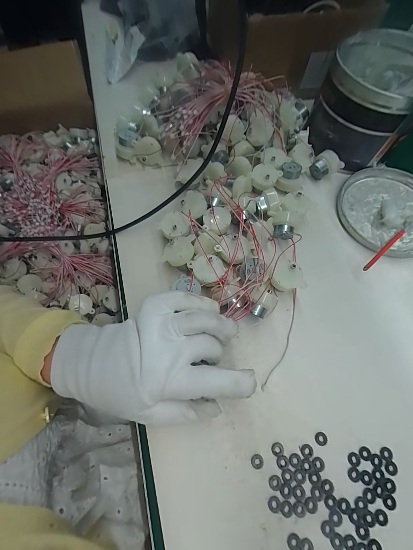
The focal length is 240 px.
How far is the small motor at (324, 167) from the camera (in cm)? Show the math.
Endpoints: (310, 174), (338, 156)
Actual span: about 4.4 cm
Apparent span = sqrt((338 - 310)^2 + (174 - 156)^2) = 33 px
Distance from the camera = focal length * actual span / apparent span = 240 * 4.4 / 33 = 32.0 cm
